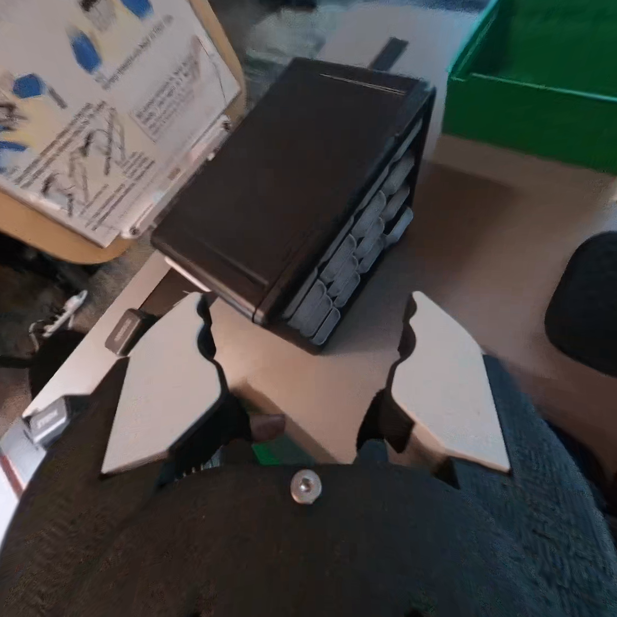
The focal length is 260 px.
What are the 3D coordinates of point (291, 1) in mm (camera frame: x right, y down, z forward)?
(-121, -2237, 1886)

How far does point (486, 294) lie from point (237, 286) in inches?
13.68

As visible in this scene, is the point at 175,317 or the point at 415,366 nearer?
the point at 415,366

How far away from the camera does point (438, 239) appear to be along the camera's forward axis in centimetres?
40.7

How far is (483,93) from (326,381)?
18.59 inches

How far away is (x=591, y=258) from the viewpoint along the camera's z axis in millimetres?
334

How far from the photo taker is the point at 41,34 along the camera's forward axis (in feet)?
0.766

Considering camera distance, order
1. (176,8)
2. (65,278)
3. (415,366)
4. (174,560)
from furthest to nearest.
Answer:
(65,278) > (176,8) > (415,366) > (174,560)

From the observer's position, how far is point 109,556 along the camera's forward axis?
41 mm

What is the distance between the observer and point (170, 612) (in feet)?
0.119

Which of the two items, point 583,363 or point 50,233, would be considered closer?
point 50,233

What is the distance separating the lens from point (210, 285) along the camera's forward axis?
225mm

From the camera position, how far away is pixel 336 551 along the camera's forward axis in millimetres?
42

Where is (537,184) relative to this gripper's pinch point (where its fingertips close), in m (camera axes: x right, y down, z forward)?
(0.351, -0.179, 0.251)

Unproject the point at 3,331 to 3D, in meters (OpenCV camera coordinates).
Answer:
(-1.872, 0.139, 1.588)

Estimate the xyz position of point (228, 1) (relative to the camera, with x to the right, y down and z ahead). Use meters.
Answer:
(-0.648, -2.492, 2.099)

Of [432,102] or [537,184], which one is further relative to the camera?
[537,184]

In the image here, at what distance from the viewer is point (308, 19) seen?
1795 millimetres

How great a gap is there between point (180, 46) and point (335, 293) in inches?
13.41

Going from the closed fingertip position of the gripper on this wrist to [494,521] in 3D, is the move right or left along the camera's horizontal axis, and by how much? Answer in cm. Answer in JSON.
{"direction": "right", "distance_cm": 3.3}

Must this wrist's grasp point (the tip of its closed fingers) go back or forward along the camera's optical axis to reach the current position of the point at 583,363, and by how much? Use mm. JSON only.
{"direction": "forward", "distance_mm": 175}

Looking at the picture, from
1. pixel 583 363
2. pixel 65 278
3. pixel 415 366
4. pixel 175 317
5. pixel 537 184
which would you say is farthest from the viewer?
pixel 65 278

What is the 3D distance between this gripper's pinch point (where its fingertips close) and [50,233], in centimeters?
34.1

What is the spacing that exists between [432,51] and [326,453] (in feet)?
2.531

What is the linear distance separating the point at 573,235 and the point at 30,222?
26.74 inches

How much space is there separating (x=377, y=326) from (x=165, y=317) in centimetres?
33.0

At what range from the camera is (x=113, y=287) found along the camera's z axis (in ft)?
5.006
